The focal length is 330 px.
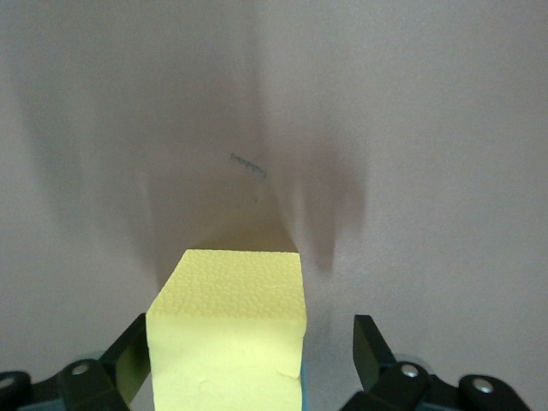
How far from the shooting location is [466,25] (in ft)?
0.475

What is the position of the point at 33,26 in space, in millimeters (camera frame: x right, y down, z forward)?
(-108, -81, 146)

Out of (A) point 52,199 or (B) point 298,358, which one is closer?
(B) point 298,358

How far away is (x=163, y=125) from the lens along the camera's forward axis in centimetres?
15.8

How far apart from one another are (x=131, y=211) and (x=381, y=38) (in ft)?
0.477

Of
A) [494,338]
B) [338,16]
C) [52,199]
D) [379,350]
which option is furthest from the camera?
[494,338]

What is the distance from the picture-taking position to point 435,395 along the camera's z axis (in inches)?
3.72

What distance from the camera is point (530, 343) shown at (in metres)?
0.191

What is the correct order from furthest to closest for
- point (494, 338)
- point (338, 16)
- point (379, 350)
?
point (494, 338) > point (338, 16) > point (379, 350)

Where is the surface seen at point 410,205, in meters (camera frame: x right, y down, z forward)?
(0.068, -0.002, 0.168)

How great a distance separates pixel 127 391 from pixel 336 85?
148 mm

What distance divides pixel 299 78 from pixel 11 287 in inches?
7.53

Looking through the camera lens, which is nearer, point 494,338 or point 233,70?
point 233,70

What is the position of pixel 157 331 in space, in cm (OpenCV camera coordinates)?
(-4.3, 4.4, 12.0)

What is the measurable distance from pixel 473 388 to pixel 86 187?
7.07 inches

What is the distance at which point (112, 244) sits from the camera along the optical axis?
175 mm

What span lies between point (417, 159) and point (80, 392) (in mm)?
159

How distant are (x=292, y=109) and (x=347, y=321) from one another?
4.72 inches

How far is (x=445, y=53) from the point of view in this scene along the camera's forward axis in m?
0.148

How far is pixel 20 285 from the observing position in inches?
7.19

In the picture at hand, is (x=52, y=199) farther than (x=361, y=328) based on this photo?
Yes

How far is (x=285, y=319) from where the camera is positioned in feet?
0.393

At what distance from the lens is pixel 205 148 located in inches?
6.35
